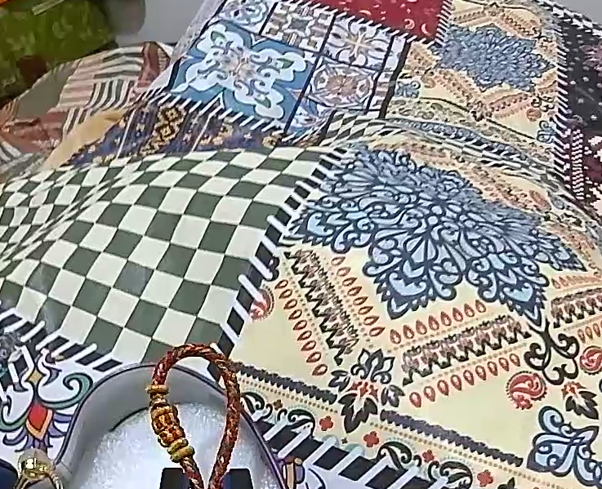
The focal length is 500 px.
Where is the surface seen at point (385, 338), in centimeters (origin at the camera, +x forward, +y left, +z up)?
(17.4, -3.0, -3.2)

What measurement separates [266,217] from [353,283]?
50 millimetres

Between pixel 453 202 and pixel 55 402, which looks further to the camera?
pixel 453 202

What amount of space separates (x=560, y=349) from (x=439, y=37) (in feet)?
1.506

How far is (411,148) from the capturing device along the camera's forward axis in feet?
0.972

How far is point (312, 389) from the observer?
0.563ft

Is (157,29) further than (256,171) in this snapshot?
Yes

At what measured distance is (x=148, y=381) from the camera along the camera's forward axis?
15.7 cm

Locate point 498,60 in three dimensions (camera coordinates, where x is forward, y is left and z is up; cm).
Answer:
(50.2, -22.2, 20.9)

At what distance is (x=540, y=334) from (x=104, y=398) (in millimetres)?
158

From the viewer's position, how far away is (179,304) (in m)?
0.208

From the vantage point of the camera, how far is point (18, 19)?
1.219m

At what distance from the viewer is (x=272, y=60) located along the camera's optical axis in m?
0.505

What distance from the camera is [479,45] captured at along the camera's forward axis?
1.710ft

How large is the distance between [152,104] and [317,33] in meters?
0.203

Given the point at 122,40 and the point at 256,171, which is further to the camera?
the point at 122,40

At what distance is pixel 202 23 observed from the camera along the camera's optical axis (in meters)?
0.549

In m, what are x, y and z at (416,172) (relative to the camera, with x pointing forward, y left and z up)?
(0.263, -0.062, 0.040)

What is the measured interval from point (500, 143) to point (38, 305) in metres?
0.393

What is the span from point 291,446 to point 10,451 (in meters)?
0.112

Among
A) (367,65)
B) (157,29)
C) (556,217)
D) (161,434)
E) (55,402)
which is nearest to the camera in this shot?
(161,434)

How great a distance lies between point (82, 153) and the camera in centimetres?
48.3

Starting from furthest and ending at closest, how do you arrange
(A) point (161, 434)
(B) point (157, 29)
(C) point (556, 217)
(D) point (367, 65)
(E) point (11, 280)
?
(B) point (157, 29) > (D) point (367, 65) > (C) point (556, 217) > (E) point (11, 280) > (A) point (161, 434)
